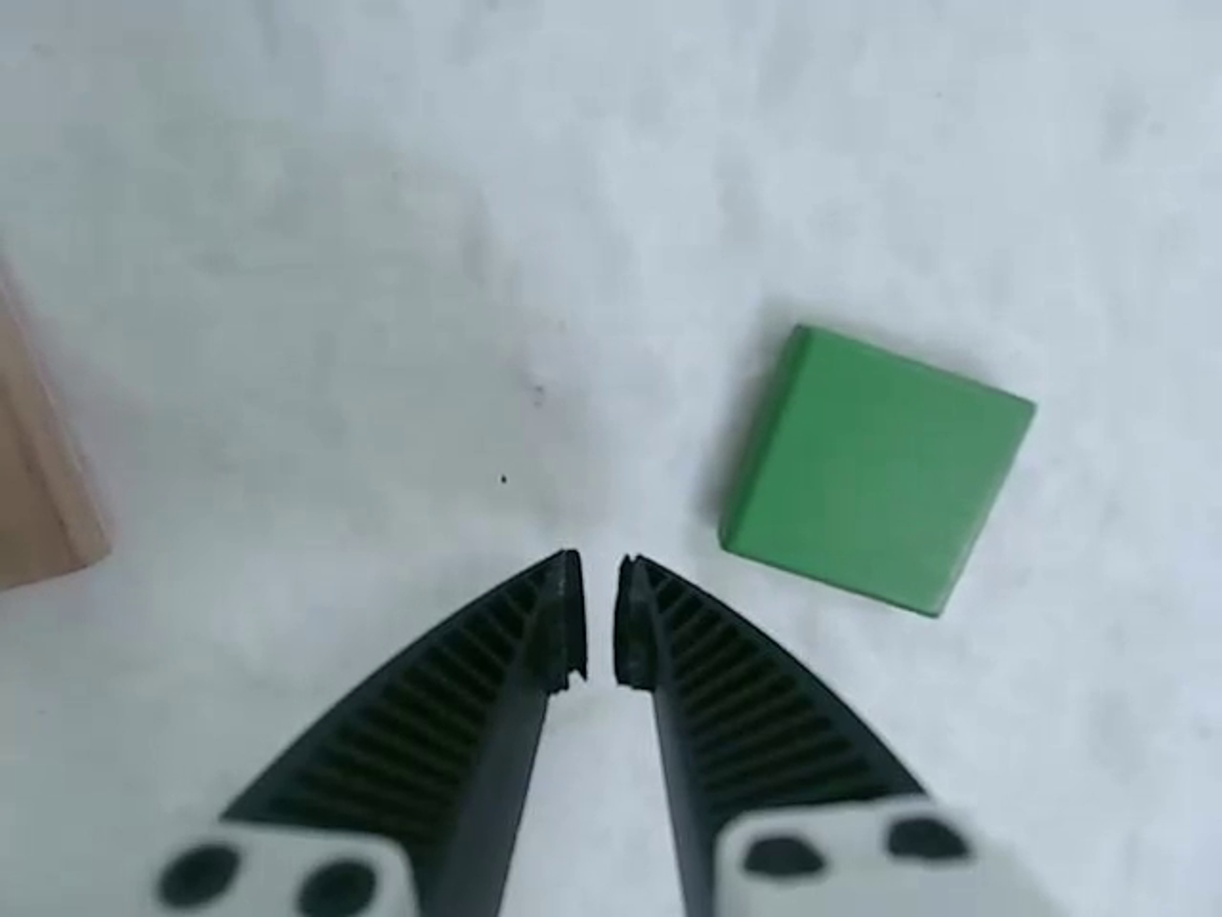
the green square at column 875, row 463 - width - 3.7 cm
camera-to-green square at column 875, row 463 distance - 12.8 cm
